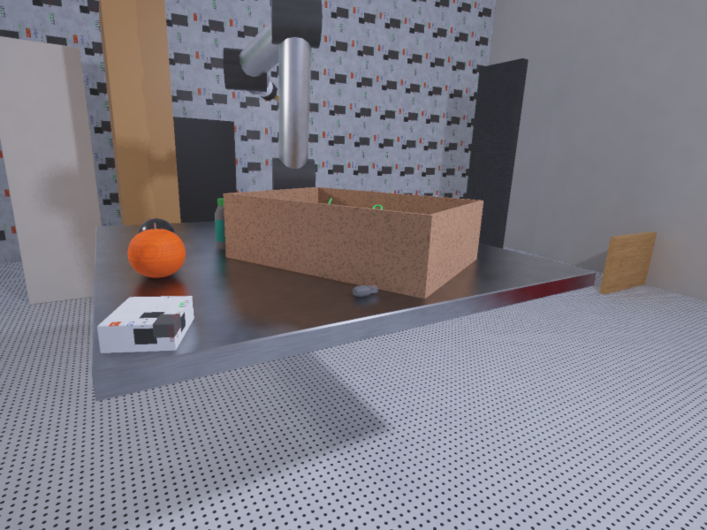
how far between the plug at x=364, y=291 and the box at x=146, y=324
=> It comes to 284 millimeters.
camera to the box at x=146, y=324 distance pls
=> It's roughly 389 millimeters from the lens.
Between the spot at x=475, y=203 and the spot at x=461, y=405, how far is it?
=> Approximately 890 millimeters.
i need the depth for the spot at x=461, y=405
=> 1392 millimeters from the camera.
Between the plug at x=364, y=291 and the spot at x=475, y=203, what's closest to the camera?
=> The plug at x=364, y=291.
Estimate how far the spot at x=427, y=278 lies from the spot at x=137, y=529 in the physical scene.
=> It's about 871 millimeters.
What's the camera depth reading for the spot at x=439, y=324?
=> It's roughly 2080 millimeters from the lens.
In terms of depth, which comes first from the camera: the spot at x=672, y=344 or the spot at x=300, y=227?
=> Should be the spot at x=300, y=227.
